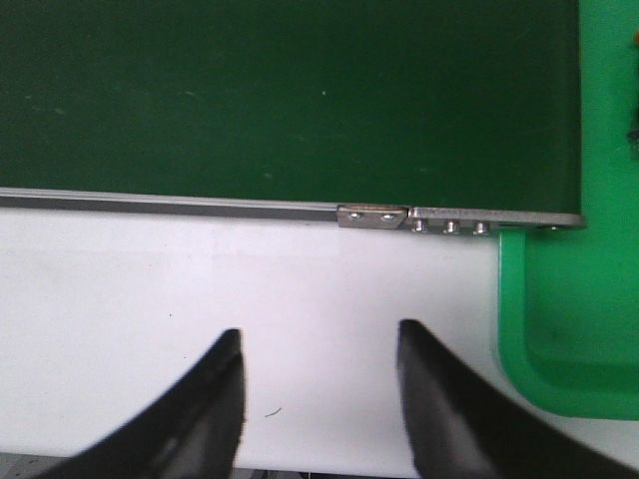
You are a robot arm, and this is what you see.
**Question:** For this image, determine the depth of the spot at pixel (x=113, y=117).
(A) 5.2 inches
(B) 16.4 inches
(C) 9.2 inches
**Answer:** C

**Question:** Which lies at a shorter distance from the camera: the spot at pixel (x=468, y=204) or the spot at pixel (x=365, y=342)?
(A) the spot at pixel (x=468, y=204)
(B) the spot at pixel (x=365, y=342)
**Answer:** A

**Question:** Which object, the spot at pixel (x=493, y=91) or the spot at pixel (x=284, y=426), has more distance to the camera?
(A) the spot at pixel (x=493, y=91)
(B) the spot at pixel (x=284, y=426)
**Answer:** B

